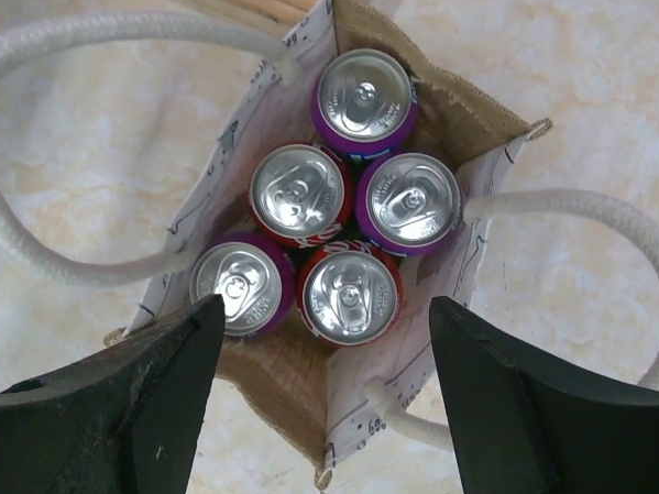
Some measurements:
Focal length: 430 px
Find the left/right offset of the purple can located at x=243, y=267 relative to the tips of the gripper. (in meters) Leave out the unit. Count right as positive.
-0.051
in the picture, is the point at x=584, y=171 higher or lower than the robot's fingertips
Higher
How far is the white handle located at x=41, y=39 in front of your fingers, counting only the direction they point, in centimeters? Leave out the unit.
6.5
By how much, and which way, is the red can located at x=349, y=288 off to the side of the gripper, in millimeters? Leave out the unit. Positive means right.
11
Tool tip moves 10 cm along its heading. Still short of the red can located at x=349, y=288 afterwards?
No
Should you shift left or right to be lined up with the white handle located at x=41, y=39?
left
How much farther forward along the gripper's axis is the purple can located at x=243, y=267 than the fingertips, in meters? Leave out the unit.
0.069
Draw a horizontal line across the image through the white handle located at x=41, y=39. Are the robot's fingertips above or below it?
Below
